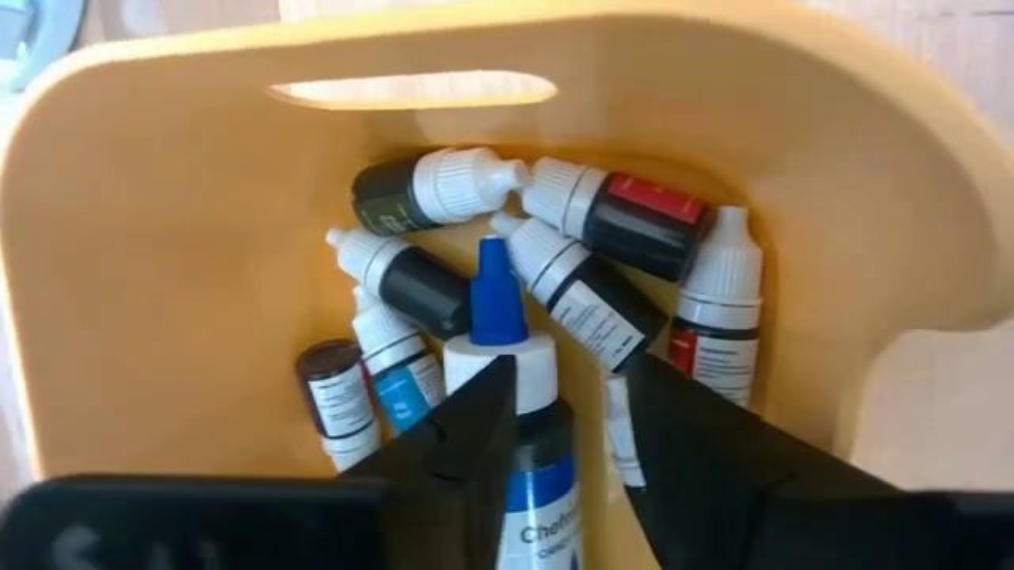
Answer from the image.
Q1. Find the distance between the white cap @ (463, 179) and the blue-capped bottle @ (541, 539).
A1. 3.3 inches

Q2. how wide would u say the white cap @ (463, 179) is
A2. 0.6 inches

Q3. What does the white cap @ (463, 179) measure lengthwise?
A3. 1.0 inches

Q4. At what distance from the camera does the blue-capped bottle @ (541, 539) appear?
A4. 4.6 inches

